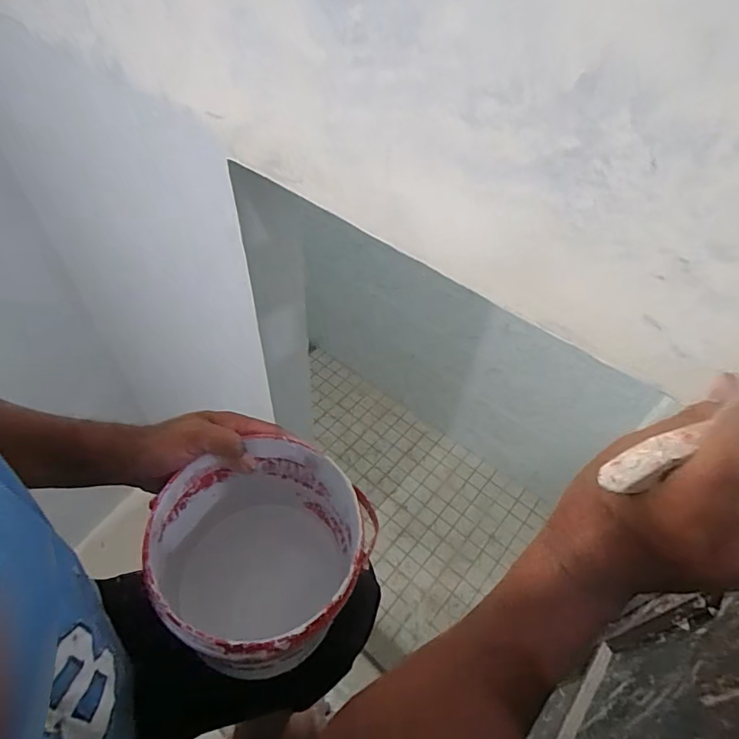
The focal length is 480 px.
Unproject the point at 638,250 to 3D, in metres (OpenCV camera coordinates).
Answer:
(0.199, -0.088, 0.358)

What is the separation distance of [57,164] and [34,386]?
83.3cm

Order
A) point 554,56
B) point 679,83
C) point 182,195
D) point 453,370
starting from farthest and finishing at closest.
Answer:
point 453,370, point 182,195, point 554,56, point 679,83

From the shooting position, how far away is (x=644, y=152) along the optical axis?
0.317 m

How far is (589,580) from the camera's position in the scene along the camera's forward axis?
26.7 cm

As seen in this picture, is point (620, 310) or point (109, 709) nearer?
point (109, 709)

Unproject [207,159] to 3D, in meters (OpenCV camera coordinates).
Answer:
(-0.369, -0.477, 1.099)

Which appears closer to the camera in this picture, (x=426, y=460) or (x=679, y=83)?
(x=679, y=83)

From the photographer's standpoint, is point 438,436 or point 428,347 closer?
point 428,347

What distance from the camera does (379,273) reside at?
2.276 meters

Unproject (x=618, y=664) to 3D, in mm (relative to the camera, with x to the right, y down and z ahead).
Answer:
(311, 369, 605)

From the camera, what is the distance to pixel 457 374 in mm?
2395

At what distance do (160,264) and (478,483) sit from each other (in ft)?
6.226

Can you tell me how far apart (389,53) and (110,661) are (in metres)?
0.496

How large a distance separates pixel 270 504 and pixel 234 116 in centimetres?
46.0

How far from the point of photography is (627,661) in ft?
1.913

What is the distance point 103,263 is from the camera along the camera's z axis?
147.0 cm

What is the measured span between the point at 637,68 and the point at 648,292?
0.155 meters

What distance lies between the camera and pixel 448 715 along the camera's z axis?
0.923 feet

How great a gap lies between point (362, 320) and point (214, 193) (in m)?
1.378

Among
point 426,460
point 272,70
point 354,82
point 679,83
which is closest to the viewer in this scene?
point 679,83

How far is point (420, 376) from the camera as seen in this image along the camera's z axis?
2.583m

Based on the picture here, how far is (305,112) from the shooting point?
49.1 centimetres
